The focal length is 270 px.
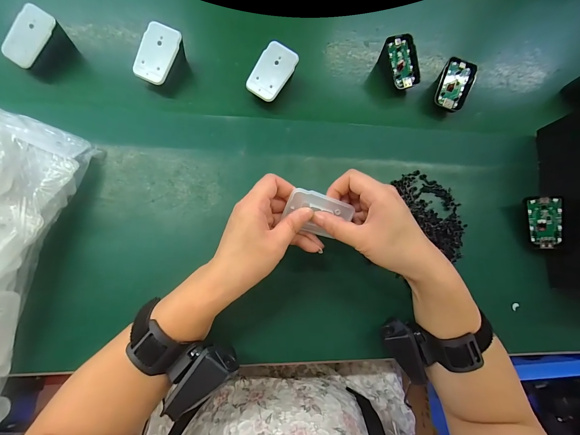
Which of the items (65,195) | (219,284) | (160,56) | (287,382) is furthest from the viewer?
(287,382)

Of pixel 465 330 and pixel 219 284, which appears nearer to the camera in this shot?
pixel 219 284

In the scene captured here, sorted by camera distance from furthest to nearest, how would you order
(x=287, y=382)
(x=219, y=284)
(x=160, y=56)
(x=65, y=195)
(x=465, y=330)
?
(x=287, y=382)
(x=160, y=56)
(x=65, y=195)
(x=465, y=330)
(x=219, y=284)

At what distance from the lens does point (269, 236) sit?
0.234 meters

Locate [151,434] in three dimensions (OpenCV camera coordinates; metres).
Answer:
(-0.203, 0.318, 0.396)

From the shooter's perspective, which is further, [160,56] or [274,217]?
[160,56]

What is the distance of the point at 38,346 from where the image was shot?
0.896 ft

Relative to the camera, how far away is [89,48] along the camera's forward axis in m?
0.355

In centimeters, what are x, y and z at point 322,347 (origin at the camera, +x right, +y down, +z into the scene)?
(3.6, 14.6, 30.4)

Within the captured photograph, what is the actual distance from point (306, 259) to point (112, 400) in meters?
0.217

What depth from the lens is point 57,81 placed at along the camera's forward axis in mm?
346

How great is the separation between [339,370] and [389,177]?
312 mm

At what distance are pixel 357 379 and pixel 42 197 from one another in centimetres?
46.4

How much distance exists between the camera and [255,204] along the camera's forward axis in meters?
0.235

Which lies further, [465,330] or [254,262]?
[465,330]

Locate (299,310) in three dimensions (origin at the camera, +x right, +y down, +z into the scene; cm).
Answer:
(1.2, 10.9, 31.6)

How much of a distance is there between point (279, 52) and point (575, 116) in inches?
15.62

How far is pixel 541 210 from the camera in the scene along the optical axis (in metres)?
0.345

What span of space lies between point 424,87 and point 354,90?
103 mm

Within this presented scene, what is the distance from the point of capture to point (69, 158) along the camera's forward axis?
0.285 m

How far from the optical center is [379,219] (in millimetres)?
240

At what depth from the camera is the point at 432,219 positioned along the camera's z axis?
349 millimetres

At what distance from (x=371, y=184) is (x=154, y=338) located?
8.92 inches
